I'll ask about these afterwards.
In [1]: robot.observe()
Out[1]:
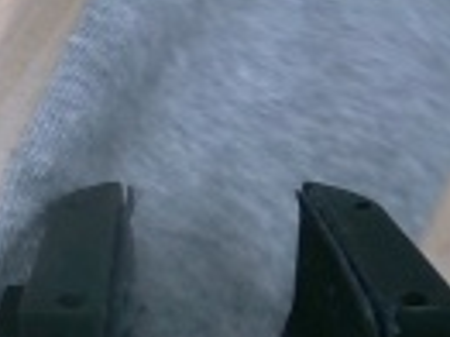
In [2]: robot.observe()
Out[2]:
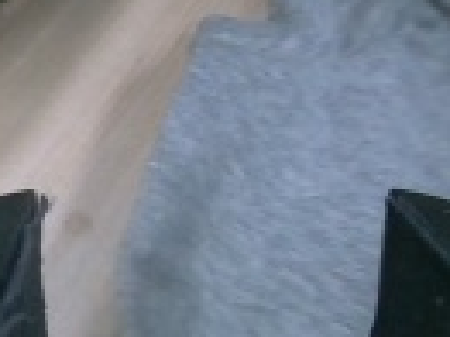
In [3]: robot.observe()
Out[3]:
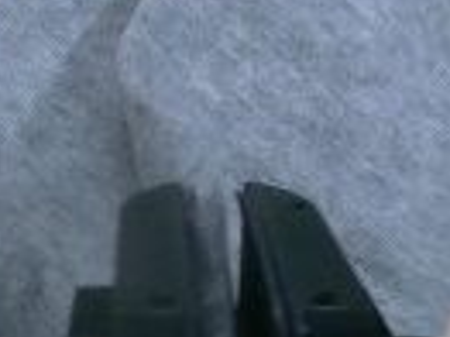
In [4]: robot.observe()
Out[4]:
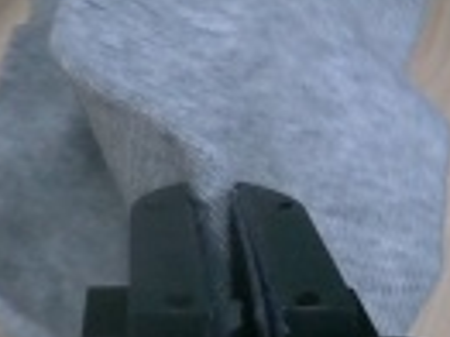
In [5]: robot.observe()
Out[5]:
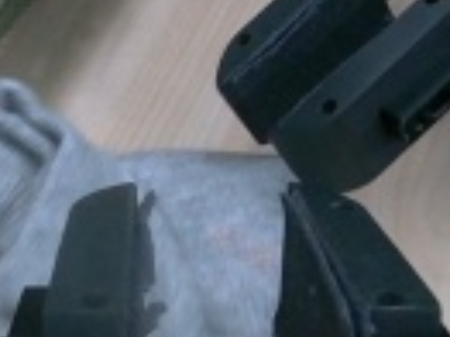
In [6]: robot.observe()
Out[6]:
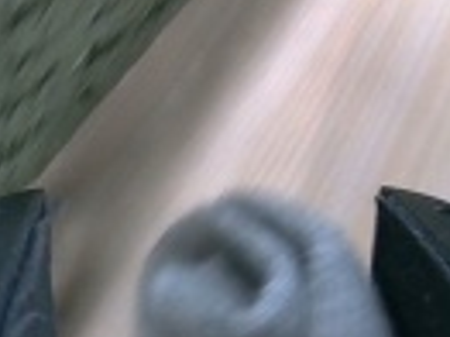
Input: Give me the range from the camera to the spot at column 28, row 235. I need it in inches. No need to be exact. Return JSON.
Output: {"value_in": 3}
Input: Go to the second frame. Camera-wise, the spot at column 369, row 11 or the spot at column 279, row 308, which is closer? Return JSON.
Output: {"value": "spot at column 279, row 308"}
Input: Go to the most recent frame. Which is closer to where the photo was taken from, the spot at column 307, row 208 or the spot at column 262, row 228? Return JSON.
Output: {"value": "spot at column 262, row 228"}
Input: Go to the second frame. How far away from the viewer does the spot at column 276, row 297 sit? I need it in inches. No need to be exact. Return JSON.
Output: {"value_in": 6}
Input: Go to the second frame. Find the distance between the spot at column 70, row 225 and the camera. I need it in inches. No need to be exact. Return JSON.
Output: {"value_in": 6}
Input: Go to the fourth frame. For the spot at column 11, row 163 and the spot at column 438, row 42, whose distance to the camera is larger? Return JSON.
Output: {"value": "spot at column 438, row 42"}
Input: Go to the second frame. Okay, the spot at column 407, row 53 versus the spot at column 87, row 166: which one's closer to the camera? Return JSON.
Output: {"value": "spot at column 87, row 166"}
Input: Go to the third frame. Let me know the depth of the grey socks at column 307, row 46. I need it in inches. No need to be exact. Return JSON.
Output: {"value_in": 5}
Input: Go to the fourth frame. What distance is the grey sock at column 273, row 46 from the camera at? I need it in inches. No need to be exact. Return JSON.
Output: {"value_in": 5}
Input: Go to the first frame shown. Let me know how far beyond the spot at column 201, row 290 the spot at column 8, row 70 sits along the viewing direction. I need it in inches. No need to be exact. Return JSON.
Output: {"value_in": 1}
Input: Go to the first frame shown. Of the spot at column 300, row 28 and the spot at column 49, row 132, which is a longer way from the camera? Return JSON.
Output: {"value": "spot at column 300, row 28"}
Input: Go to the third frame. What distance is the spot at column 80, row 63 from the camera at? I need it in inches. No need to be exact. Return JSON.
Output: {"value_in": 5}
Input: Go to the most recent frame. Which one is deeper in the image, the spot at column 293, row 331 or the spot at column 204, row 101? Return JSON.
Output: {"value": "spot at column 204, row 101"}
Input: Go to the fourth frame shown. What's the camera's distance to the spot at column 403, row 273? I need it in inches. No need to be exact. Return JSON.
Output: {"value_in": 5}
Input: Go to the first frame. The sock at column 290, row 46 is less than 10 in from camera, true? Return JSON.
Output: {"value": true}
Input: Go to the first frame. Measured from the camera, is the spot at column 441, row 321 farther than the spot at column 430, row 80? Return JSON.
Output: {"value": false}
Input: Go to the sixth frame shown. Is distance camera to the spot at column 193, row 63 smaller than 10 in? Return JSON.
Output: {"value": true}
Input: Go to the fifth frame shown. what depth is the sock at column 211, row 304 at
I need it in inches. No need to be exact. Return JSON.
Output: {"value_in": 6}
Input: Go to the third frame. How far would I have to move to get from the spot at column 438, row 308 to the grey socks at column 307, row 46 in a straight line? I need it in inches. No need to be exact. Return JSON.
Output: {"value_in": 2}
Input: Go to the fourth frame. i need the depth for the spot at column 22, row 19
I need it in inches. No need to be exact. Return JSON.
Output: {"value_in": 7}
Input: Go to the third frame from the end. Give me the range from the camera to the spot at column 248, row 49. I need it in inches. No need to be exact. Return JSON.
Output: {"value_in": 5}
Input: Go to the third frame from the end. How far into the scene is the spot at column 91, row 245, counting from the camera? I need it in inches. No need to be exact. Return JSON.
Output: {"value_in": 5}
